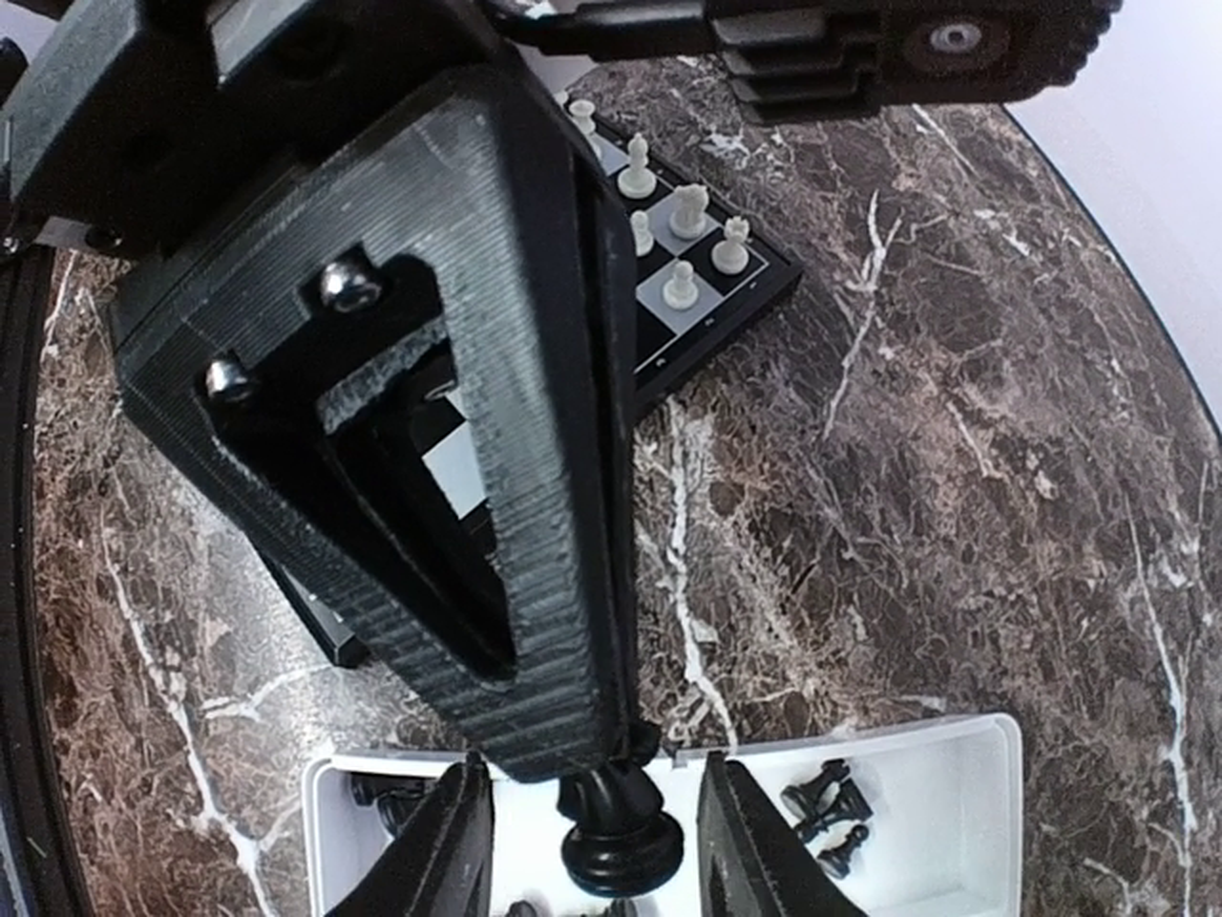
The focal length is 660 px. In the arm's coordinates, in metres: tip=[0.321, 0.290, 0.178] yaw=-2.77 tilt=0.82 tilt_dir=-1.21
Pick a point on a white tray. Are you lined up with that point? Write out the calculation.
White tray: pixel (940, 782)
Spot straight below the gripper: (593, 738)
Error right in the picture ≈ 0.149 m
Error up in the picture ≈ -0.031 m
Picture right, in the arm's axes = (cos(yaw), sin(yaw)) = (cos(-2.77), sin(-2.77)) = (-0.932, -0.363)
Picture up, in the arm's axes = (-sin(yaw), cos(yaw)) = (0.363, -0.932)
Move = error right * picture right + error up * picture up = 0.149 * (-0.932, -0.363) + (-0.031) * (0.363, -0.932) = (-0.150, -0.025) m
New position = tip + move = (0.321, 0.290) + (-0.150, -0.025) = (0.171, 0.265) m
Distance to move = sqrt((-0.150)^2 + (-0.025)^2) = 0.152 m
Lined up (within 0.02 m)? 0.152 >= 0.02, so no
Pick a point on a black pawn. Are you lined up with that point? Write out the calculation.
Black pawn: pixel (850, 807)
Spot straight below the gripper: (593, 738)
Error right in the picture ≈ 0.100 m
Error up in the picture ≈ -0.033 m
Picture right, in the arm's axes = (cos(yaw), sin(yaw)) = (cos(-2.77), sin(-2.77)) = (-0.932, -0.363)
Picture up, in the arm's axes = (-sin(yaw), cos(yaw)) = (0.363, -0.932)
Move = error right * picture right + error up * picture up = 0.100 * (-0.932, -0.363) + (-0.033) * (0.363, -0.932) = (-0.105, -0.006) m
New position = tip + move = (0.321, 0.290) + (-0.105, -0.006) = (0.216, 0.284) m
Distance to move = sqrt((-0.105)^2 + (-0.006)^2) = 0.105 m
Lined up (within 0.02 m)? 0.105 >= 0.02, so no
